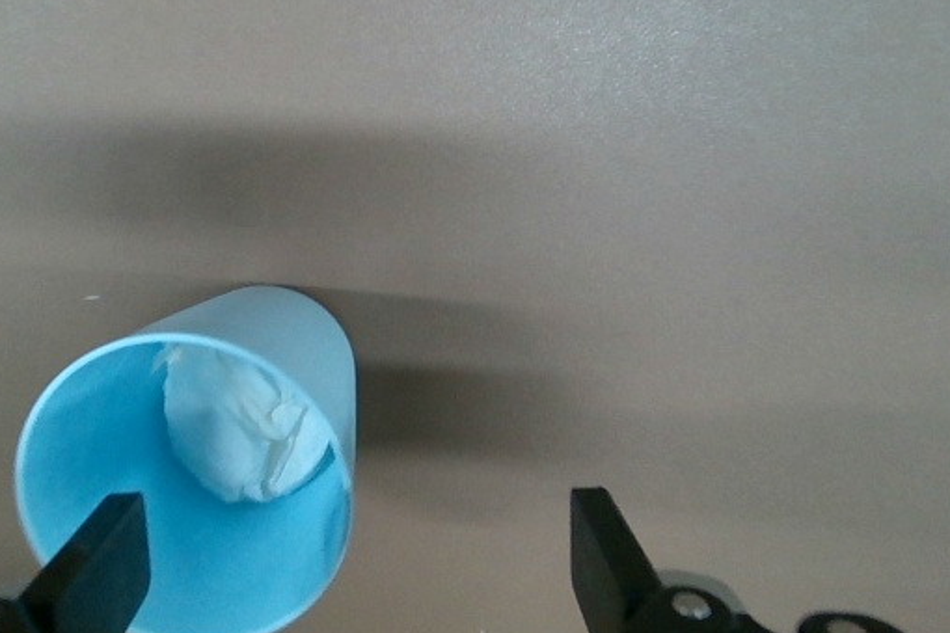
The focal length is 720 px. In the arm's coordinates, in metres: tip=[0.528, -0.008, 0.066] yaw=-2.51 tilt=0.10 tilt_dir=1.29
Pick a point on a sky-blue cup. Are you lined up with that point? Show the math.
Sky-blue cup: at (241, 568)
Where the gripper would land: (391, 377)
Offset right in the picture ≈ -0.035 m
Offset up in the picture ≈ -0.030 m
Picture right, in the arm's axes = (cos(yaw), sin(yaw)) = (cos(-2.51), sin(-2.51)) = (-0.807, -0.590)
Picture up, in the arm's axes = (-sin(yaw), cos(yaw)) = (0.590, -0.807)
Move = offset right · picture right + offset up · picture up = -0.035 · (-0.807, -0.590) + (-0.030) · (0.590, -0.807) = (0.011, 0.045) m
New position = tip + move = (0.528, -0.008) + (0.011, 0.045) = (0.539, 0.037) m
Distance to move = √(0.011² + 0.045²) = 0.046 m
Lined up (within 0.02 m)? 0.046 ≥ 0.02, so no
